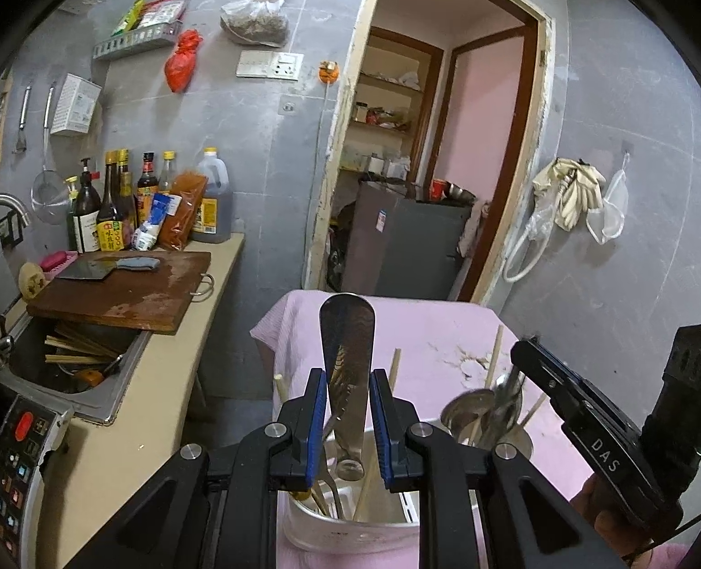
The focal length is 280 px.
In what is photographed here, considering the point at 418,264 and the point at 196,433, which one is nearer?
the point at 196,433

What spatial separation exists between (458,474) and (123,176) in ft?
2.730

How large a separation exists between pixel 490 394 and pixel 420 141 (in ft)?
6.881

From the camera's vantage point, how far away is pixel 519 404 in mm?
165

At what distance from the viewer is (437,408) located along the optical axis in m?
0.345

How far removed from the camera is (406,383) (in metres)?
0.381

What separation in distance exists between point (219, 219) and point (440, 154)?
5.448 feet

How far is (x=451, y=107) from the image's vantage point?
1581mm

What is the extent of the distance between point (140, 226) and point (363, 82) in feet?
6.291

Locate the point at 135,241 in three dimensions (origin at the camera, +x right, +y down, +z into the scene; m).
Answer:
(-0.531, -0.118, 0.538)

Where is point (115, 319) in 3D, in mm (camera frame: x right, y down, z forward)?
(-356, 44, 310)

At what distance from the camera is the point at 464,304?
0.626m

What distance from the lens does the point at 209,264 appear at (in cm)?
53.4

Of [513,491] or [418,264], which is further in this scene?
[418,264]

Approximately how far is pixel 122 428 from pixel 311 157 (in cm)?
74.3

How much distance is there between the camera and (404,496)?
8.15 inches

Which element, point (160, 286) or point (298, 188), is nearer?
point (160, 286)

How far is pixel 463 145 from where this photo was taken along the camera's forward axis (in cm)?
149.5

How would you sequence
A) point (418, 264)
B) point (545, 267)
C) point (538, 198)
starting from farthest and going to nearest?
point (418, 264) > point (545, 267) > point (538, 198)

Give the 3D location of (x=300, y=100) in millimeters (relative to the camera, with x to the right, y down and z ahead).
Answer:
(-132, -502, 628)

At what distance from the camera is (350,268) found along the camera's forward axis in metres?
1.729

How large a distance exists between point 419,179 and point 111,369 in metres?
2.118

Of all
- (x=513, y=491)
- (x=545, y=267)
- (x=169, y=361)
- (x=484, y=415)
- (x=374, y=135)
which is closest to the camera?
(x=513, y=491)
